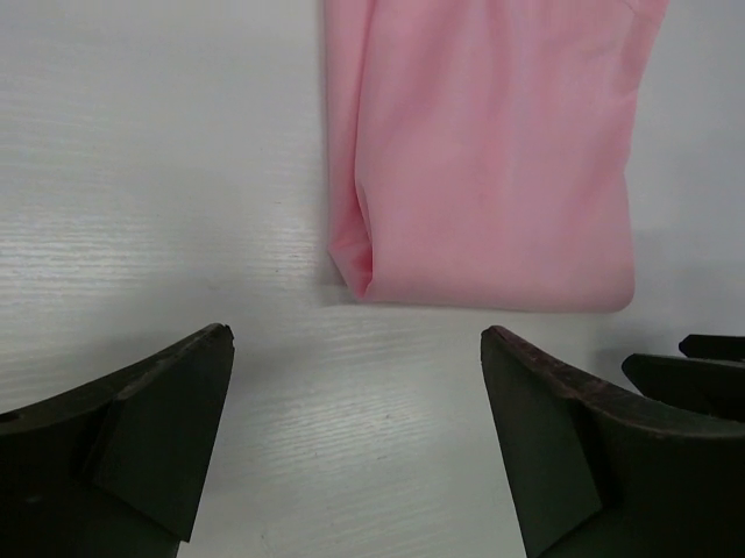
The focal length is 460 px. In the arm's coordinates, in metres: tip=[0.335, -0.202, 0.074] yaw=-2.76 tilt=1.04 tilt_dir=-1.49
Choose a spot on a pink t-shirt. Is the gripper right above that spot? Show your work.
Pink t-shirt: pixel (482, 113)
Going straight down, the gripper lands at: (301, 331)
Gap right in the image ≈ 0.091 m
Gap up in the image ≈ 0.111 m
Image right, in the arm's axes = (cos(yaw), sin(yaw)) = (cos(-2.76), sin(-2.76)) = (-0.928, -0.372)
Image up, in the arm's axes = (-sin(yaw), cos(yaw)) = (0.372, -0.928)
Move = gap right · image right + gap up · image up = 0.091 · (-0.928, -0.372) + 0.111 · (0.372, -0.928) = (-0.043, -0.137) m
Target = tip + move = (0.335, -0.202) + (-0.043, -0.137) = (0.292, -0.339) m
Length of the move = √((-0.043)² + (-0.137)²) = 0.144 m
Lined up (within 0.02 m)? 0.144 ≥ 0.02, so no
